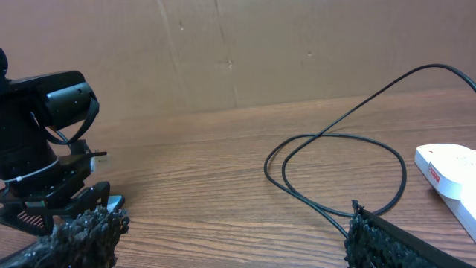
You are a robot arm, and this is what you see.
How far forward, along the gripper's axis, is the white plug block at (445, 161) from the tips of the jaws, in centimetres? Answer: approximately 17.2 centimetres
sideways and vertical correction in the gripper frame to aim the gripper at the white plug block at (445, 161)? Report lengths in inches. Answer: 9.6 inches right; 3.0 inches down
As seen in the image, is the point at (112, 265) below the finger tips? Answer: yes
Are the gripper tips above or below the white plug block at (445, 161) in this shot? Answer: below
